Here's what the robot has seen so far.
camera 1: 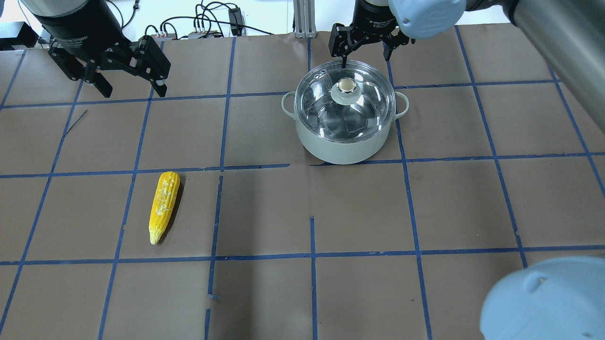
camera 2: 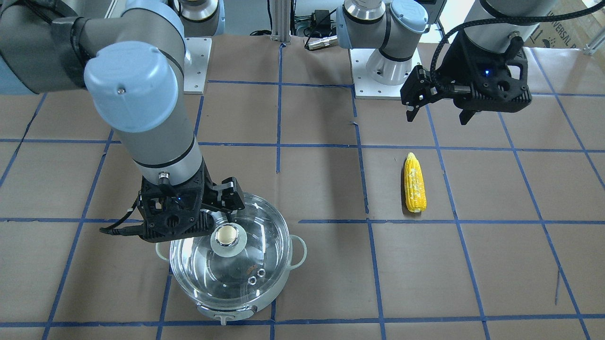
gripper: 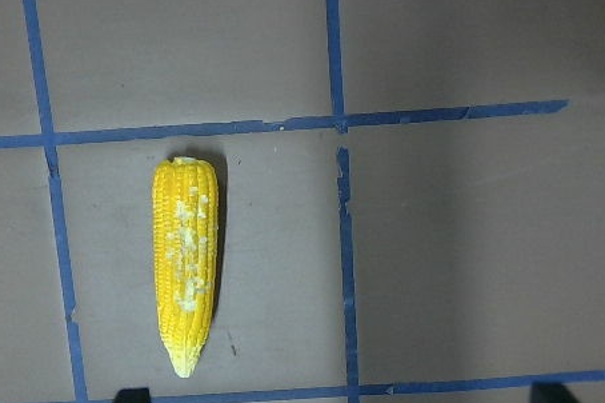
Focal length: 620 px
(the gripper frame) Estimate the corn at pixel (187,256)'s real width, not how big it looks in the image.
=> 4.9 cm
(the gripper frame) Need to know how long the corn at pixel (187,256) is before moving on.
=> 18.4 cm
